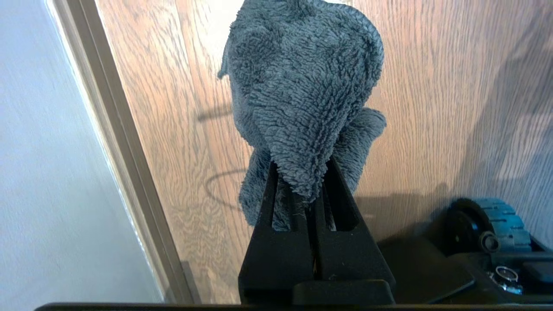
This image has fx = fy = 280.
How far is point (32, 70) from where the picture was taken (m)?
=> The depth is 0.315m.
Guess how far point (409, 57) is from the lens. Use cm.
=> The depth is 43.2cm.
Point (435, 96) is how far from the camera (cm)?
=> 45.7cm.
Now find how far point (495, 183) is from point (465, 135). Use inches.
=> Straight line: 4.9in.
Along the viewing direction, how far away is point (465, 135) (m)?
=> Somewhere near 0.485m.
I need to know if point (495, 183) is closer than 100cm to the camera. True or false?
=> True.
